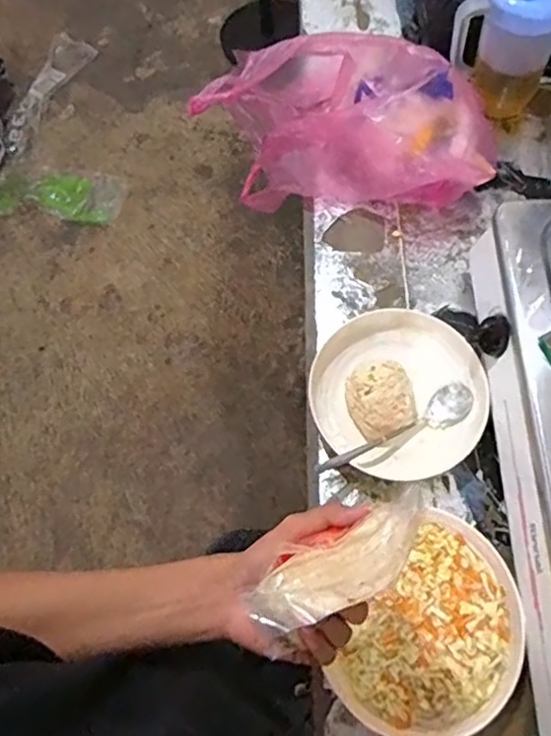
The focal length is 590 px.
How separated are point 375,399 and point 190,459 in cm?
93.6

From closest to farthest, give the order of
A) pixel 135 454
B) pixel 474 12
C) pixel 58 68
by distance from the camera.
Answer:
pixel 474 12 → pixel 135 454 → pixel 58 68

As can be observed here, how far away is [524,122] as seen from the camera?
0.785 metres

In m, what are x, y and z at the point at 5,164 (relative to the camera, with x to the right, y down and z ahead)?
(-0.801, -0.613, 1.750)

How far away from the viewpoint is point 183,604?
45.4 cm

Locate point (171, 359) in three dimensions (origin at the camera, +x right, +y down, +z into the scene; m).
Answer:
(-0.265, -0.029, 1.545)

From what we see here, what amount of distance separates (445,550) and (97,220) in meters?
1.414

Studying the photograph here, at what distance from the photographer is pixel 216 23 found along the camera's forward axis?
1.855 meters

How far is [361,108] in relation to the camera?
2.218 ft

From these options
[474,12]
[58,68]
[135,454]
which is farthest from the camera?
[58,68]

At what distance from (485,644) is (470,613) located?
0.028 meters

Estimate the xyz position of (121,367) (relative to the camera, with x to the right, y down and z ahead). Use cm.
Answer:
(-39.3, -1.0, 156.3)

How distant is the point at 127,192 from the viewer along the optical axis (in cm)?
170.8

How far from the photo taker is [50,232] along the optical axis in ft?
5.497

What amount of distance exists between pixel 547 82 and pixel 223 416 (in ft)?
3.371

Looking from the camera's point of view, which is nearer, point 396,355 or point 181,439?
point 396,355

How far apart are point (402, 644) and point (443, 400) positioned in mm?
244

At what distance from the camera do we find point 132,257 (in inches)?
64.68

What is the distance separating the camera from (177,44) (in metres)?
1.908

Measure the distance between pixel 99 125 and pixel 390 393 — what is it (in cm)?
154.7

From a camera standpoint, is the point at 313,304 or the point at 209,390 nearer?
the point at 313,304

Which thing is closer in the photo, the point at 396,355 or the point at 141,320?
the point at 396,355

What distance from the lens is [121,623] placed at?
0.447m
